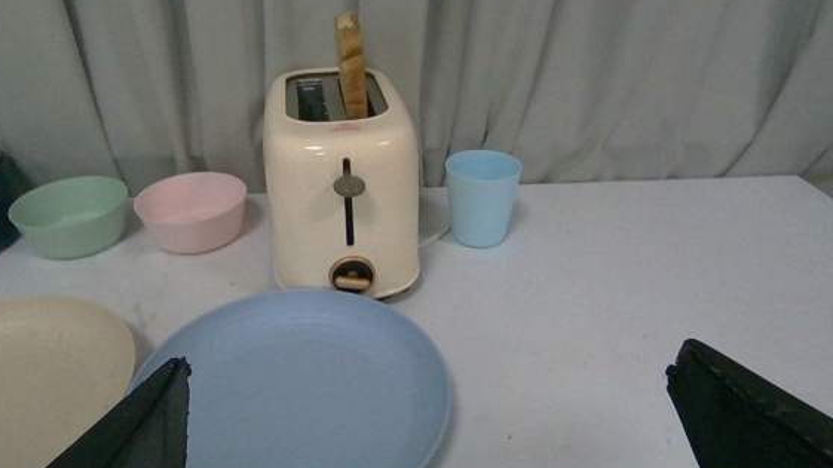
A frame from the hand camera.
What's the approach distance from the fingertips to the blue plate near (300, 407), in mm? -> Close to 233 mm.
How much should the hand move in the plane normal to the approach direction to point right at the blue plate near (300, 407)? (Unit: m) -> Move the gripper 0.051 m left and 0.260 m down.
